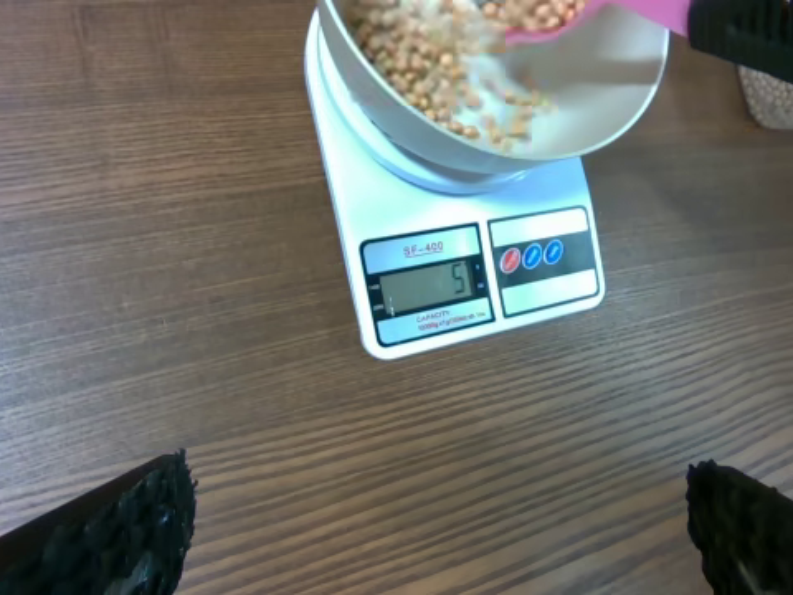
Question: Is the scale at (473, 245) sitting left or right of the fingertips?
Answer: Right.

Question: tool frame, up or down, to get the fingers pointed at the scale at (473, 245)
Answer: Down.

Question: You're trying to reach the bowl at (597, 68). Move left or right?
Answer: Right.

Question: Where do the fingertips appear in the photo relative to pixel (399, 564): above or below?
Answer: Above.

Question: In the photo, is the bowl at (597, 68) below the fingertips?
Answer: No.

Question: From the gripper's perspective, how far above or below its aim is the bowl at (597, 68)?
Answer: Up by 57 mm.

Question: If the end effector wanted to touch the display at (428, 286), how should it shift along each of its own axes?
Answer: Left by 13 mm, down by 47 mm and forward by 187 mm.

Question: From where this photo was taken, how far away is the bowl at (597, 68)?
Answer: About 285 mm.

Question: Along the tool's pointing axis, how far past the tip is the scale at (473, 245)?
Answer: About 206 mm.

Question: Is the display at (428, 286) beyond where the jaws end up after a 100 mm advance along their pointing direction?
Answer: Yes.

